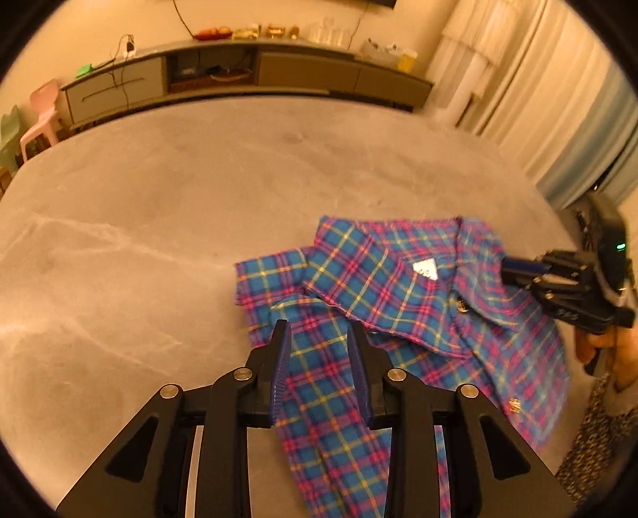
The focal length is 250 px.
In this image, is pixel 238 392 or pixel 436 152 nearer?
pixel 238 392

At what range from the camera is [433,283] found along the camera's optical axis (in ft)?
0.505

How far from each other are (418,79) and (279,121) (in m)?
1.531

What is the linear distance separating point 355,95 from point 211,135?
4.603 ft

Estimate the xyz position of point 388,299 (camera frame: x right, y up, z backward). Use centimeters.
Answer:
(4.3, -1.9, -14.0)

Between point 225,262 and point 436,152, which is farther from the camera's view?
point 436,152

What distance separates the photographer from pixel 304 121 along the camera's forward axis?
0.831 feet

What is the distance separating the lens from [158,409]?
0.050 m

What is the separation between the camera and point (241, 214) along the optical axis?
0.160 meters

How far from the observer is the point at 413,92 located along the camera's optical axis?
1221 millimetres

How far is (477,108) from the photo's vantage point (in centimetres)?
128.5

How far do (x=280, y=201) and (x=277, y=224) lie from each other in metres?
0.023

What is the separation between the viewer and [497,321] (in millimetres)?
148

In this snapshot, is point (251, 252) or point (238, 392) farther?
point (251, 252)

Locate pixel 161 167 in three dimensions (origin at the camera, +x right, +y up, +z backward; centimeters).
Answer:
(-13.1, 8.6, -17.2)

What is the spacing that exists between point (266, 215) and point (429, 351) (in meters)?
0.137

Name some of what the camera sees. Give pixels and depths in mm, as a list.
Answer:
- grey tabletop (167,207): 151 mm
- shirt (402,303): 141 mm

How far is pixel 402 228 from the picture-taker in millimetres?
183
